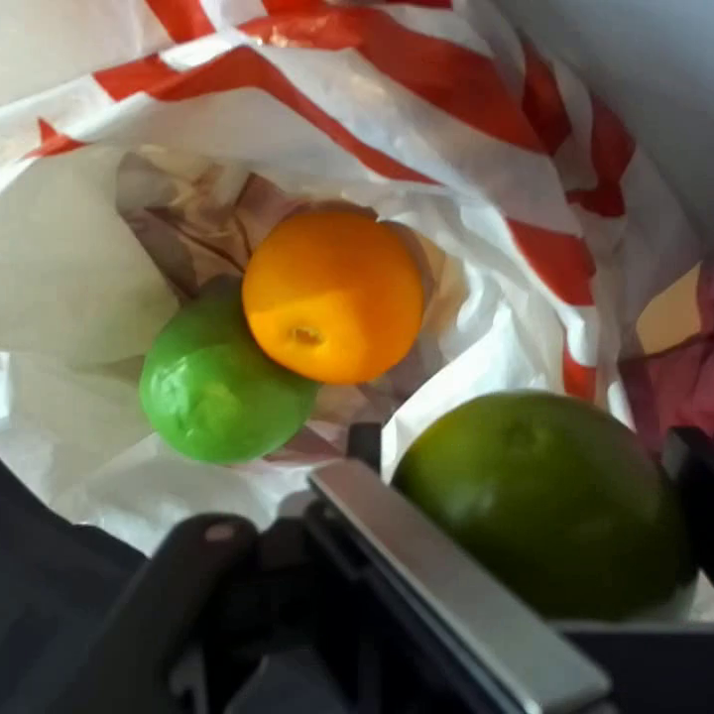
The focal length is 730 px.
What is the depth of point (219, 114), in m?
0.223
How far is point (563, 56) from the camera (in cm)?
24.0
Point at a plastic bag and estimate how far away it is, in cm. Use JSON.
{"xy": [114, 175], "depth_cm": 26.8}
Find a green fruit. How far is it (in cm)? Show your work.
Pixel: (533, 477)
Opposite edges: (457, 409), (668, 599)
Size in the image = sqrt((668 - 457)^2 + (599 - 409)^2) = 284 px
Real size: about 5.1 cm
Distance from the camera = focal length * real size / size in the image = 730 * 5.1 / 284 = 13.1 cm
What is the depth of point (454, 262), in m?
0.281
